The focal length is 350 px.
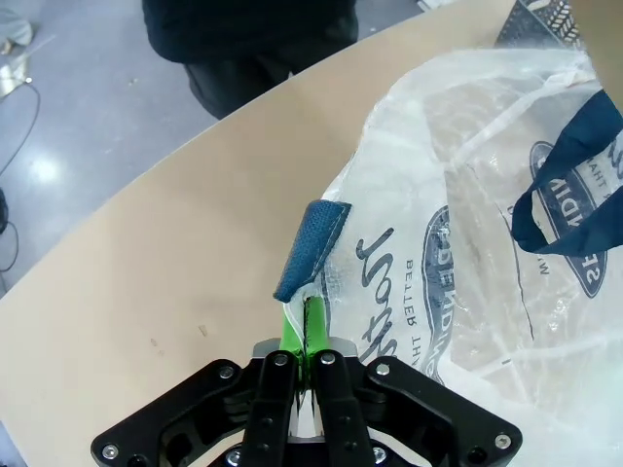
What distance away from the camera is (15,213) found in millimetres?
1300

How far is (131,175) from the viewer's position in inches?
52.67

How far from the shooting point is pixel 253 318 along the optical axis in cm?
35.2

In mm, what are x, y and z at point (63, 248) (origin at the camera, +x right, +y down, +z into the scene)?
(-308, 13, 364)

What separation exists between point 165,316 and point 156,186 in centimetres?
14.9

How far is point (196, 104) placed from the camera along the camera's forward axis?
1.398m

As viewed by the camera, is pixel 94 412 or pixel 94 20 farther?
pixel 94 20

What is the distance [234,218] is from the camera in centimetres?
37.3

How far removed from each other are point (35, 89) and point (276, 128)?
6.490 feet

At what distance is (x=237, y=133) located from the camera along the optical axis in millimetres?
393

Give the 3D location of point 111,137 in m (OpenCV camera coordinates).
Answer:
(-0.899, -0.451, 1.369)

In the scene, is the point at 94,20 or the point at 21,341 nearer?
the point at 21,341

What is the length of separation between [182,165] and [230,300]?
0.164 meters

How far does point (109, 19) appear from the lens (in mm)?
1503

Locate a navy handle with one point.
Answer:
[311,249]

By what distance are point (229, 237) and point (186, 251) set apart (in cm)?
5.0

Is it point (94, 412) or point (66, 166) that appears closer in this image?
point (94, 412)

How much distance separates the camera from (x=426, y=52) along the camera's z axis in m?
0.422
